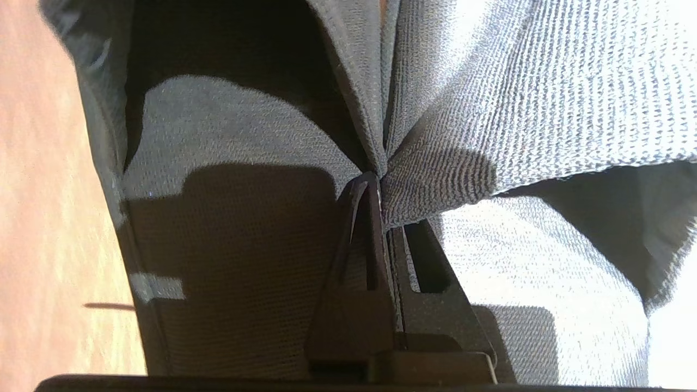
camera-to-spot at (215, 194) distance	0.144 metres.
range to the spot at (218, 190)	0.144 metres.
the spot at (305, 92) depth from viewpoint	0.159 metres.
spatial distance the spot at (218, 190) to the spot at (305, 92)	0.058 metres.
